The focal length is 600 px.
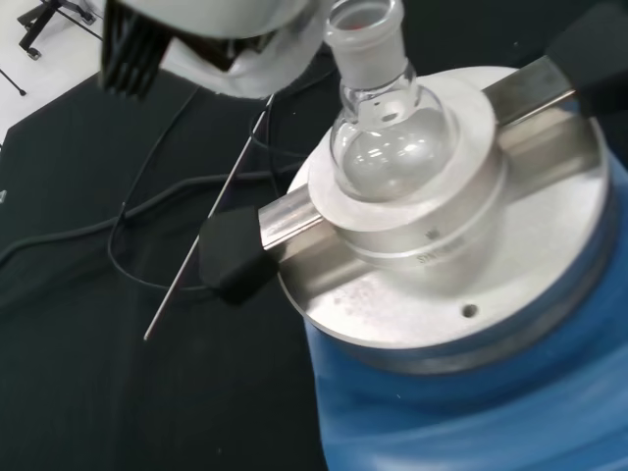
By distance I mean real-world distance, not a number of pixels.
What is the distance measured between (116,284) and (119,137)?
19.4cm

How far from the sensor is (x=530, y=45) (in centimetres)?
41.0

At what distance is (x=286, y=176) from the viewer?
1.465ft

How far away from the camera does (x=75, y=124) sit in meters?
0.66

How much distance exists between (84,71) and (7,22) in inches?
43.59

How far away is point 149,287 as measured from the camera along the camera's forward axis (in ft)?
1.46

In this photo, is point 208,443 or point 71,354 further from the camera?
point 71,354

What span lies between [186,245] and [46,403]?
14.6 cm

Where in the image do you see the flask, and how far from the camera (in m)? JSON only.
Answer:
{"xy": [388, 127], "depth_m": 0.205}

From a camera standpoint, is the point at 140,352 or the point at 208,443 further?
the point at 140,352

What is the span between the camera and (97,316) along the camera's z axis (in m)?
0.45

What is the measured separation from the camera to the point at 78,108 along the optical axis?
0.68 meters

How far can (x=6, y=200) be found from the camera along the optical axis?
631 millimetres

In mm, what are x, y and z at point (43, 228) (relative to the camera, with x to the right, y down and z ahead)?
(-256, -8, 566)

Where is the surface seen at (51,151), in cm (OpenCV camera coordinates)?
(-28.6, -9.2, 65.1)

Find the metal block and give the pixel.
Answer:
(442, 245)

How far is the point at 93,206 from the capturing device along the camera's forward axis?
54.8 cm

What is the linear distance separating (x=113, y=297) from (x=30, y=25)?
2627 mm

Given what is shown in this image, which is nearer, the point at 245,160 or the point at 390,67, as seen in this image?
the point at 390,67
